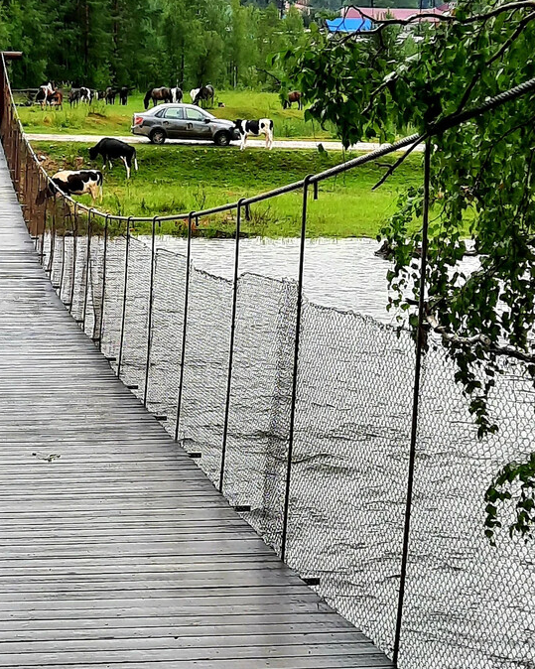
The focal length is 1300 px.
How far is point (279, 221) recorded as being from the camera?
1107 inches

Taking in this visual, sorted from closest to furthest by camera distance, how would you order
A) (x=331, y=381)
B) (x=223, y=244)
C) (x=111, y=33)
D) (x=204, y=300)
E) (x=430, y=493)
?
1. (x=430, y=493)
2. (x=331, y=381)
3. (x=204, y=300)
4. (x=223, y=244)
5. (x=111, y=33)

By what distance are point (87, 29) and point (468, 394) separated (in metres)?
55.3

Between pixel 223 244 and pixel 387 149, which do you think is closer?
pixel 387 149

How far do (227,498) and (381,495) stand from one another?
4.65 m

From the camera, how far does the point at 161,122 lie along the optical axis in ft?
107

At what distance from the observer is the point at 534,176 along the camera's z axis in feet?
13.6

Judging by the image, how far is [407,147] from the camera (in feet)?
12.6

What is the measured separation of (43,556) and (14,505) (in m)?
0.93

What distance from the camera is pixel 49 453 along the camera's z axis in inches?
280

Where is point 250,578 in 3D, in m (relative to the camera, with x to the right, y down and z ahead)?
(-0.06, 0.92, 4.87)

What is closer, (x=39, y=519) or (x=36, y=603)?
(x=36, y=603)

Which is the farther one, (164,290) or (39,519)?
(164,290)

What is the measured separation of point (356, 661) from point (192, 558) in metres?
1.27

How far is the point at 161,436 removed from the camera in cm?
776

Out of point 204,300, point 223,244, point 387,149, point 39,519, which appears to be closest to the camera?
point 387,149

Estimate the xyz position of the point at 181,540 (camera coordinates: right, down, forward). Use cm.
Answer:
(-36, 86, 540)

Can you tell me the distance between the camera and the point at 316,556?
811 cm

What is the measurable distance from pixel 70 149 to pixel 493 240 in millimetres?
26375

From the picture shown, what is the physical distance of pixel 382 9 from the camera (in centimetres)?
475

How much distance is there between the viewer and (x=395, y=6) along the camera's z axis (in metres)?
5.08

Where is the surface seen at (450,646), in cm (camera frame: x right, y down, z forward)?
(99, 169, 704)

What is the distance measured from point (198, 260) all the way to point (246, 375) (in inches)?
396
